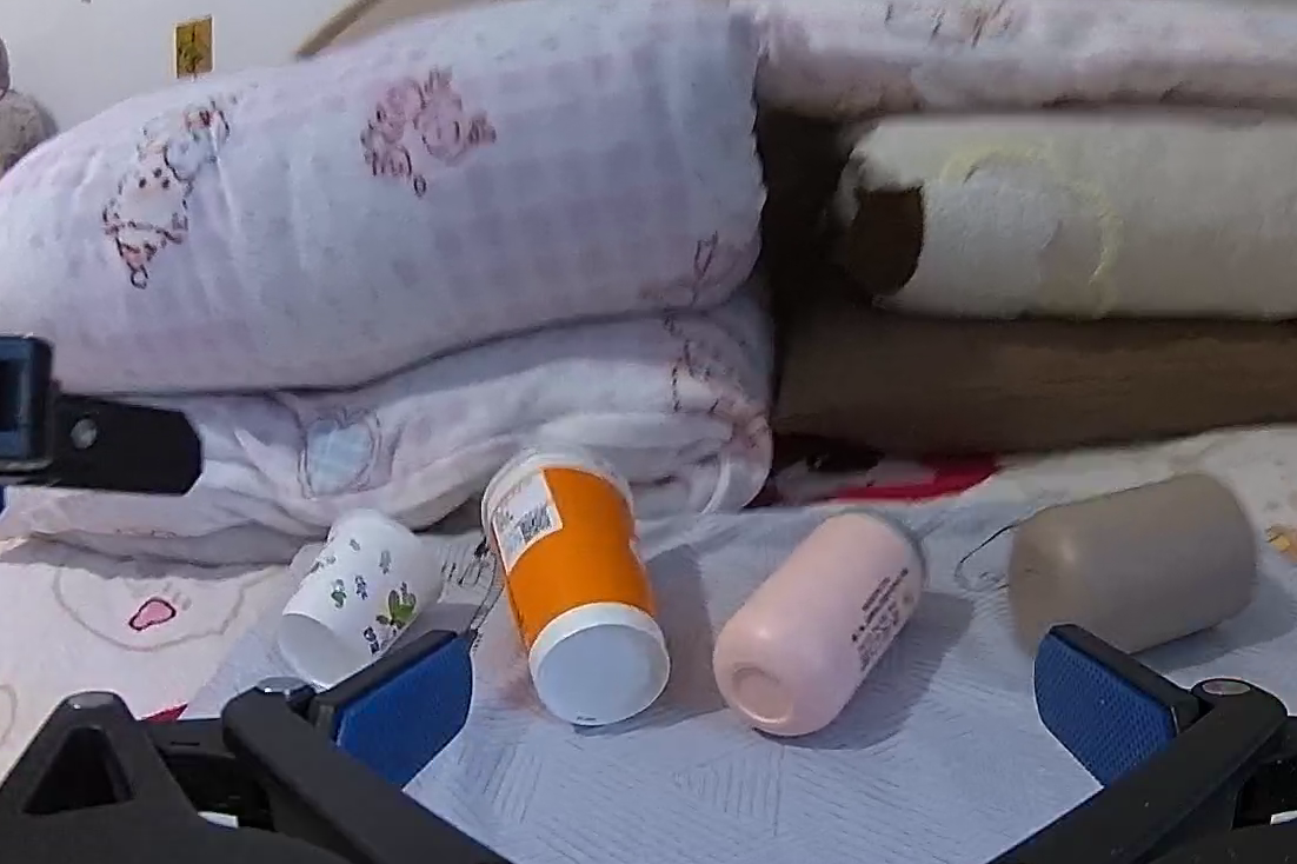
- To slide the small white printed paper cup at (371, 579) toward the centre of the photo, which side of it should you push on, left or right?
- Left.
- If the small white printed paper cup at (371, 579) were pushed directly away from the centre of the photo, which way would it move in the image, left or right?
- Left.
